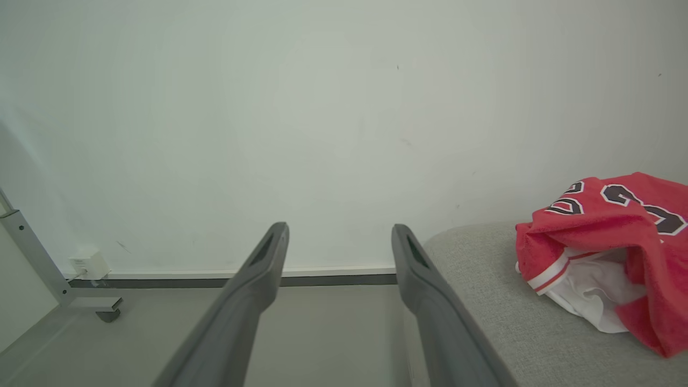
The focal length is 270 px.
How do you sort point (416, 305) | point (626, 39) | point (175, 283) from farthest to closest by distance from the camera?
point (175, 283)
point (626, 39)
point (416, 305)

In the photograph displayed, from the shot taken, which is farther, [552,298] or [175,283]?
[175,283]

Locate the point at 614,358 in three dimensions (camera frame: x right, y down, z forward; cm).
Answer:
(22.4, 13.6, 20.0)

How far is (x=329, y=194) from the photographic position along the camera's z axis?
65.9 centimetres

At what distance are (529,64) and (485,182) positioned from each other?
26.1 centimetres

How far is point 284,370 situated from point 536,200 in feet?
2.32

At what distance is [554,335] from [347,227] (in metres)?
0.50

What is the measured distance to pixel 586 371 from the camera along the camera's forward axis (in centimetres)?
20.0

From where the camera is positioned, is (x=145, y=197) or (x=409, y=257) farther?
(x=145, y=197)

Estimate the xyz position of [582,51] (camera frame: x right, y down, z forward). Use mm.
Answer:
(475, -282, 491)

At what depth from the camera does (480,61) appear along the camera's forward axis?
51.4 centimetres

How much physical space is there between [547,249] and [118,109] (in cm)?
84.9

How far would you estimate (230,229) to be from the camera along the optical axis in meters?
0.72

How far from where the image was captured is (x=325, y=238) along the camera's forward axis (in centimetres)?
71.7

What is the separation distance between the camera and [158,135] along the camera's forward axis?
619mm

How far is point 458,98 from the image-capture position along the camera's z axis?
0.55m

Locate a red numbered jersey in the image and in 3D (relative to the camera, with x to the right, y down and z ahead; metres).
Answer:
[607,231], at (0.217, 0.031, 0.205)

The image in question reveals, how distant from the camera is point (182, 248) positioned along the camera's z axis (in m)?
0.76
